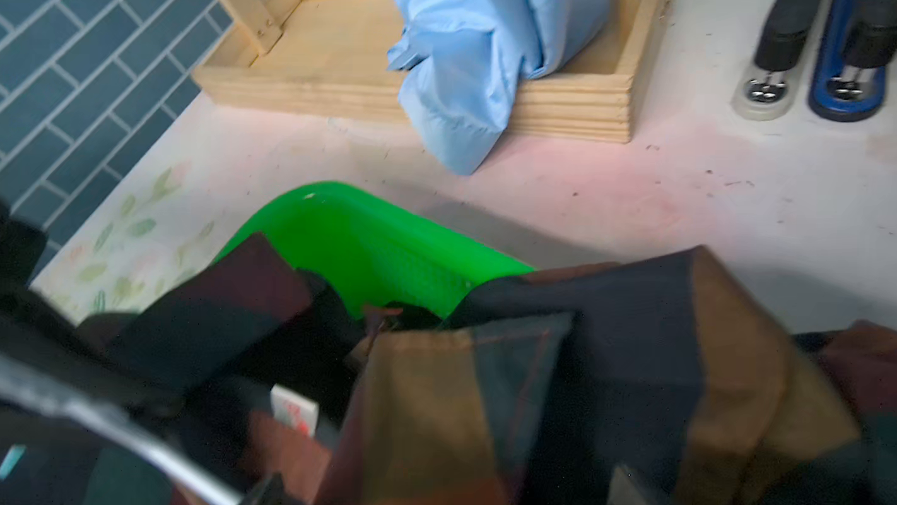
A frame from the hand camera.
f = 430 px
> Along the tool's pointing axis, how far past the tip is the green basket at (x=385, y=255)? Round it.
around 18 cm
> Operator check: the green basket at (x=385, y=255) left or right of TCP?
left
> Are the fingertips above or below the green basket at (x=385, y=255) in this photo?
below
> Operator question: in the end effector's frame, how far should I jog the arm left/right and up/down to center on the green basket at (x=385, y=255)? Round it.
left 4 cm; down 4 cm
